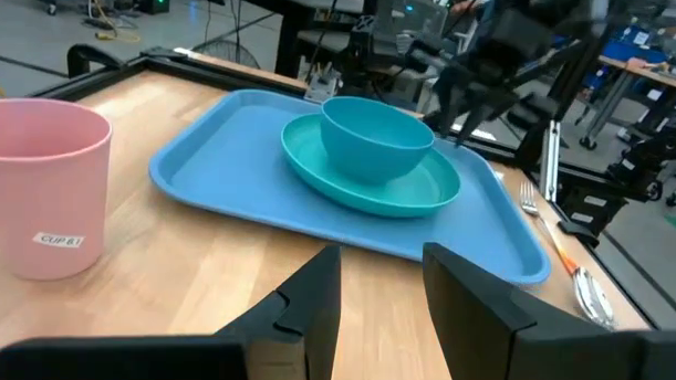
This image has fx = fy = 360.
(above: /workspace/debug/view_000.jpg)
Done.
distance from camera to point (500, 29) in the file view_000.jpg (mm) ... 353
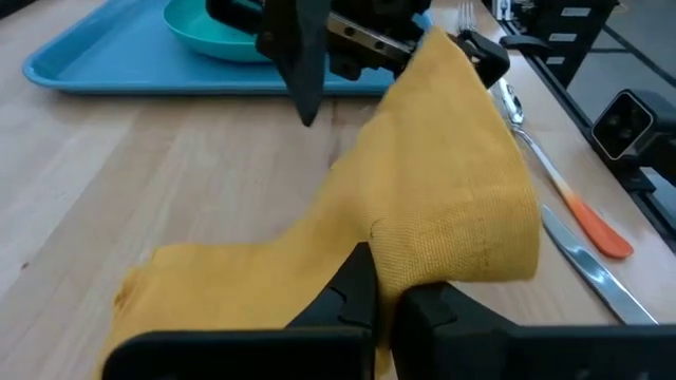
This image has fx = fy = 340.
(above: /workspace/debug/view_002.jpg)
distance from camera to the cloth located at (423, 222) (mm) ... 87
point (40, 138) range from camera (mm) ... 309
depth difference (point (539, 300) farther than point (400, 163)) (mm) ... 100
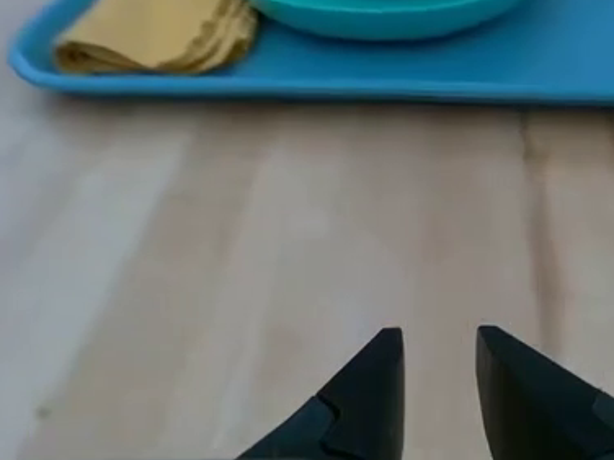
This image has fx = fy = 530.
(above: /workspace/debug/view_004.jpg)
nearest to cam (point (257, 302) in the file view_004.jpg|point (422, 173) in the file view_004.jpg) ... point (257, 302) in the file view_004.jpg
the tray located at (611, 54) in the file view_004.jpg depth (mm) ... 321
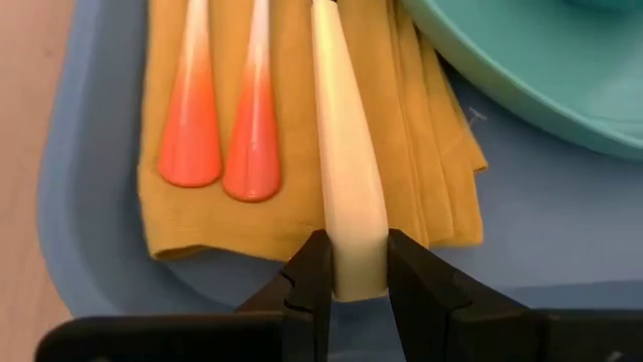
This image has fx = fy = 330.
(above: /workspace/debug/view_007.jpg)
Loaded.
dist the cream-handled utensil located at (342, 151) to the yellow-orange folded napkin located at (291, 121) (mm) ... 29
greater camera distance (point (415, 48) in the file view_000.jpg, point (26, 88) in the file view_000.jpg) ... point (26, 88) in the file view_000.jpg
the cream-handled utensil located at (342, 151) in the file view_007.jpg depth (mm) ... 109
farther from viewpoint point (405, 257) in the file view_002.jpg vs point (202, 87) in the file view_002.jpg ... point (202, 87) in the file view_002.jpg
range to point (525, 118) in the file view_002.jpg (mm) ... 333
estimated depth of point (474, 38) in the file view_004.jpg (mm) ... 352
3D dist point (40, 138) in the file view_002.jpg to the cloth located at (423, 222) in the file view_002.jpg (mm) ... 373
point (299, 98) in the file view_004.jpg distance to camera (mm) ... 319
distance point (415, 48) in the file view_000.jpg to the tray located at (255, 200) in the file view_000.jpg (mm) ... 252
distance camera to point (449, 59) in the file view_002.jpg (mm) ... 122
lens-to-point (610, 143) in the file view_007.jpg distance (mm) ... 113
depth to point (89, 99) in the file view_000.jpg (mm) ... 507
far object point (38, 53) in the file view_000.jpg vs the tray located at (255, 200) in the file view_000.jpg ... point (38, 53) in the file view_000.jpg
